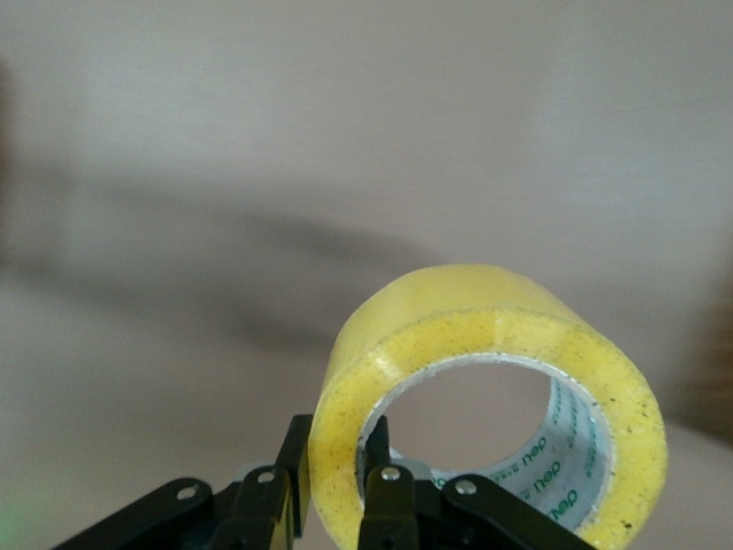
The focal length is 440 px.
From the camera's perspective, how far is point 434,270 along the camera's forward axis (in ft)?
0.547

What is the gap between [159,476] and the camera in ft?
1.486

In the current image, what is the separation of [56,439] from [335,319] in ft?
1.121

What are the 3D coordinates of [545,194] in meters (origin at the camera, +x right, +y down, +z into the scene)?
(0.138, -0.064, 0.345)

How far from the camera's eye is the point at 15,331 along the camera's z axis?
1.478ft

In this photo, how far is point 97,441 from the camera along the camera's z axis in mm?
461

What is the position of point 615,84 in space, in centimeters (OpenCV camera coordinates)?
(18.1, -14.1, 32.2)

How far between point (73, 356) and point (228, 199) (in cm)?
23.6

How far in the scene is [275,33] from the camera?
14.07 inches

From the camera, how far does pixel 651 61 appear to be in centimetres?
31.5

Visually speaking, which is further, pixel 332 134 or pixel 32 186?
pixel 32 186

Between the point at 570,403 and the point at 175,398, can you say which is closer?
the point at 570,403

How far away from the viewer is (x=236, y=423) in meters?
0.430

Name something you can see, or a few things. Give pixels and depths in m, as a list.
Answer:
- tape [493,344]: 0.125 m

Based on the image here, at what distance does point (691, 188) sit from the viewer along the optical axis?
326mm

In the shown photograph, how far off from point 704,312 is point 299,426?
1.115 ft

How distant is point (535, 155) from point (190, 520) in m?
0.329
